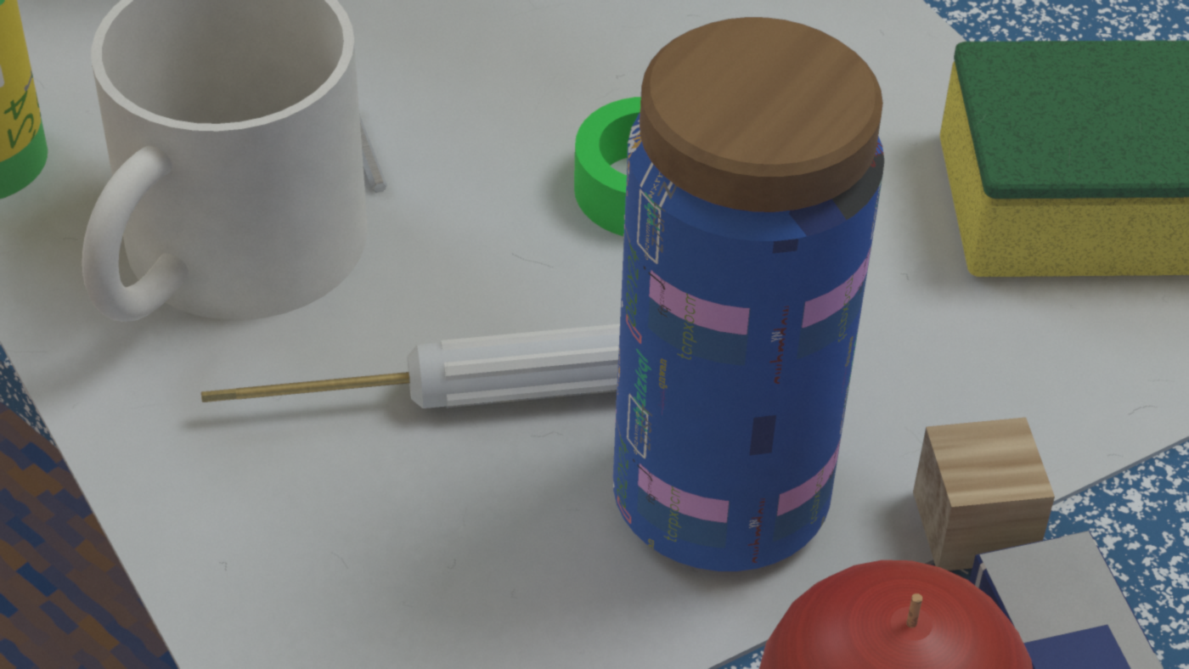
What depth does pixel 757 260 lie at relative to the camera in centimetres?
52.3

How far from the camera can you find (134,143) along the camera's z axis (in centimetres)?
63.7

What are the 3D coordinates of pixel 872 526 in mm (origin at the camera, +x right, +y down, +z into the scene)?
(78, 54, 630)

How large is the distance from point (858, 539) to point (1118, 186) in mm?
139

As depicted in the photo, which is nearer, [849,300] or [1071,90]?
[849,300]

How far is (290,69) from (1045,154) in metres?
0.23

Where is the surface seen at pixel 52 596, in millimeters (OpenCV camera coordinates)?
(-359, 174, 1482)

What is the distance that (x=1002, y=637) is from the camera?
1.765ft

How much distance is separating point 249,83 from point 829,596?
10.71 inches

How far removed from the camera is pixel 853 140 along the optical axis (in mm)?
514

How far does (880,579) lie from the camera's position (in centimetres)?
54.4

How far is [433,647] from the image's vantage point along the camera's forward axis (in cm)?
59.8

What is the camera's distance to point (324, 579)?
613mm

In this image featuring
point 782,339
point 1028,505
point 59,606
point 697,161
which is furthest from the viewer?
point 59,606

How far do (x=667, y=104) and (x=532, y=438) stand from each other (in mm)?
158

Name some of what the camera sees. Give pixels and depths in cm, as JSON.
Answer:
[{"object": "jar", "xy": [742, 288], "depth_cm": 53.0}, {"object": "mug", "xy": [226, 183], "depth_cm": 63.8}]

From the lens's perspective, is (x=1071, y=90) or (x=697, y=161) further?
(x=1071, y=90)

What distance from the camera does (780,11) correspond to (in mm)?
787
